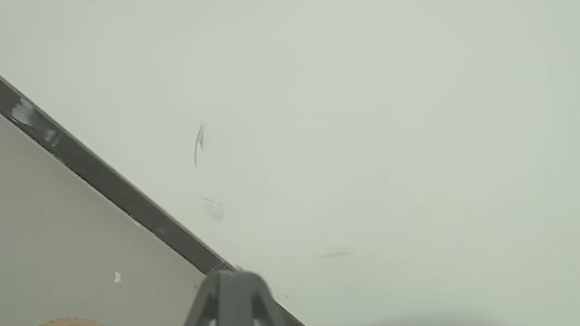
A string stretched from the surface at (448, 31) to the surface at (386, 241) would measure two hundred eighty-seven millimetres.
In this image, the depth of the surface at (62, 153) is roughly six hundred ninety-nine millimetres.
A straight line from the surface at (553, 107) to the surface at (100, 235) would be five hundred seventy-four millimetres long.
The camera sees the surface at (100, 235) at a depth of six hundred seventy-five millimetres.
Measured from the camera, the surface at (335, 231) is seven hundred seventeen millimetres away.
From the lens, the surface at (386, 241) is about seven hundred twelve millimetres away.
